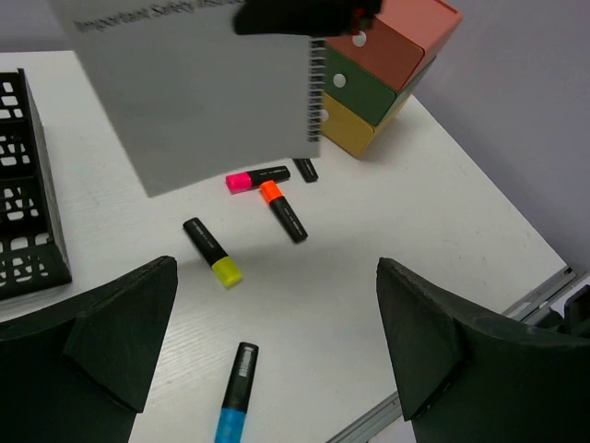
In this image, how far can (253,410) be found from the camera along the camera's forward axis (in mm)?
394

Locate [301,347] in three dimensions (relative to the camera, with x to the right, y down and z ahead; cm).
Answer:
(1.7, 15.1, 44.8)

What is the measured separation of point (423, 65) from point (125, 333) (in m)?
0.607

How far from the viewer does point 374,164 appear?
674 millimetres

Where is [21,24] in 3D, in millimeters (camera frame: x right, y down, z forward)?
(-414, -311, 557)

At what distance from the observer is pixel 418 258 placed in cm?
58.0

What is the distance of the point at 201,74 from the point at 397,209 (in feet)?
1.454

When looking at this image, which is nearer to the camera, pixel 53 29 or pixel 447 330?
pixel 447 330

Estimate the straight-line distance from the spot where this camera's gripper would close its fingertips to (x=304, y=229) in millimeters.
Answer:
399

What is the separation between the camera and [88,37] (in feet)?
0.761

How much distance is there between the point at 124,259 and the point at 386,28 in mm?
466

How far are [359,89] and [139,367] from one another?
1.829ft

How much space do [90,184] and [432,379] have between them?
19.77 inches

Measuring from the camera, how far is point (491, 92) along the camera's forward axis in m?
0.759

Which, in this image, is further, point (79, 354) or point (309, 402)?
point (309, 402)

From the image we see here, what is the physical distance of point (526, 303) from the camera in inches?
23.64

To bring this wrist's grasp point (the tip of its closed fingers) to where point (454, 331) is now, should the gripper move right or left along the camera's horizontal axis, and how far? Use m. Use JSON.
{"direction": "right", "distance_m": 0.042}

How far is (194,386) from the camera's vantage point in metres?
0.390

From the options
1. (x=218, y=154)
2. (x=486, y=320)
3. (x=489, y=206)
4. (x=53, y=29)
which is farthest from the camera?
(x=489, y=206)

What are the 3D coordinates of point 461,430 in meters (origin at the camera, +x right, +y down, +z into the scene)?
(0.038, 0.045, 0.079)

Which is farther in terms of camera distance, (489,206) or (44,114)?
(489,206)

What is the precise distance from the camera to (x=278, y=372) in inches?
16.68

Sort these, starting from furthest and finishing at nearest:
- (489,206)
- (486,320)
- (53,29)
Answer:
(489,206) → (53,29) → (486,320)

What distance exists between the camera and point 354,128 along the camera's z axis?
62.6 cm

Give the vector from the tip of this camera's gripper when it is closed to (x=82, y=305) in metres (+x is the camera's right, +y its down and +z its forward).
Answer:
(-0.047, 0.004, -0.058)

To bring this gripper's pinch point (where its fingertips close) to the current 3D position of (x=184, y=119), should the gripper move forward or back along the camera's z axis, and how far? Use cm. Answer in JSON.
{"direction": "forward", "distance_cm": 15.2}

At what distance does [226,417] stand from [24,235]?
31.0 cm
